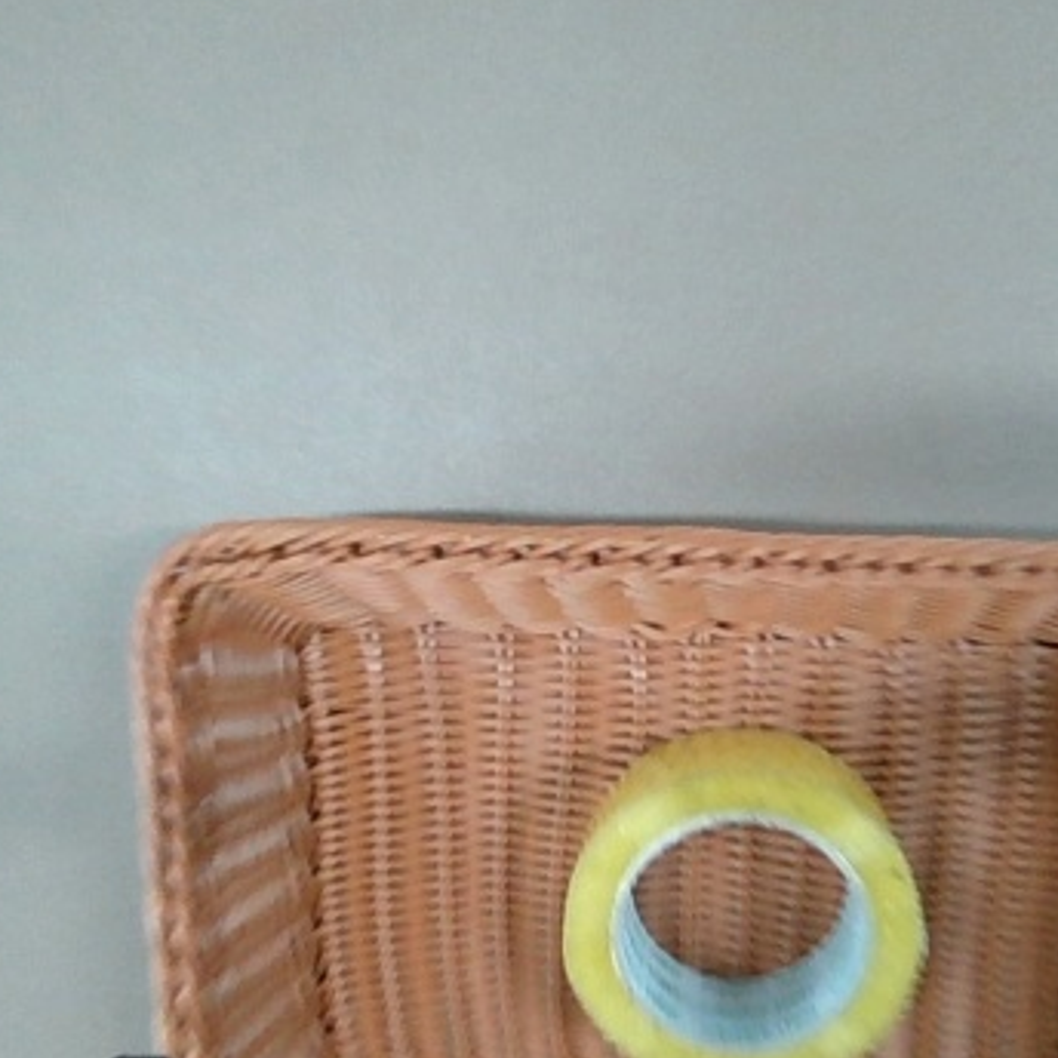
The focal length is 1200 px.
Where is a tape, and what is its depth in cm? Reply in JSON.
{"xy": [773, 1031], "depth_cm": 39.4}
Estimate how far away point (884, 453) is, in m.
0.394
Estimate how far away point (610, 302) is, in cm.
39.1
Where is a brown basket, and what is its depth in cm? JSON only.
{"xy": [398, 708], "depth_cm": 42.2}
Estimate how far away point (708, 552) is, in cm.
34.7
